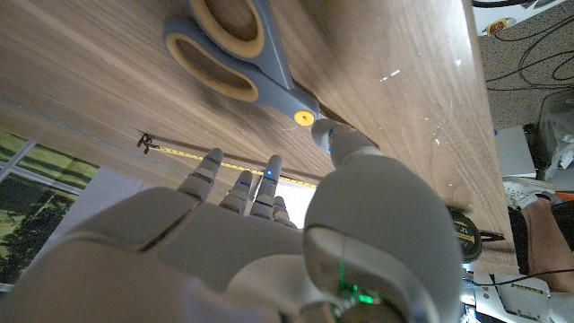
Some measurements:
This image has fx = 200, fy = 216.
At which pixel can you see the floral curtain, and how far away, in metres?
I can't find the floral curtain in this picture.
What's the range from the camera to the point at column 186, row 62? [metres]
It's roughly 0.144 meters from the lens.
